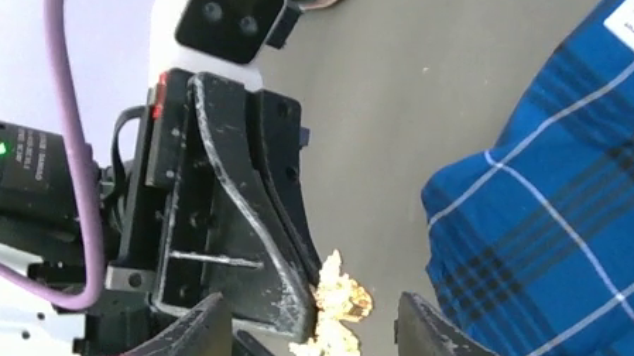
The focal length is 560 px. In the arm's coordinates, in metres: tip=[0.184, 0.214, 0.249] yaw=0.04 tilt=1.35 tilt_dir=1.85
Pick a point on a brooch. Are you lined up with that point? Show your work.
Brooch: at (335, 321)
Where the gripper would land if lowered straight down: (362, 312)
Offset right in the image ≈ -0.012 m
Offset up in the image ≈ -0.001 m
Image right, in the arm's axes = (cos(yaw), sin(yaw)) = (cos(0.04), sin(0.04)) = (0.999, 0.040)
Image up, in the arm's axes = (-sin(yaw), cos(yaw)) = (-0.040, 0.999)
Move = offset right · image right + offset up · image up = -0.012 · (0.999, 0.040) + (-0.001) · (-0.040, 0.999) = (-0.012, -0.001) m
Target = tip + move = (0.184, 0.214) + (-0.012, -0.001) = (0.172, 0.213) m
Length of the move = √((-0.012)² + (-0.001)²) = 0.012 m
Lined up (within 0.02 m)? 0.012 < 0.02, so yes
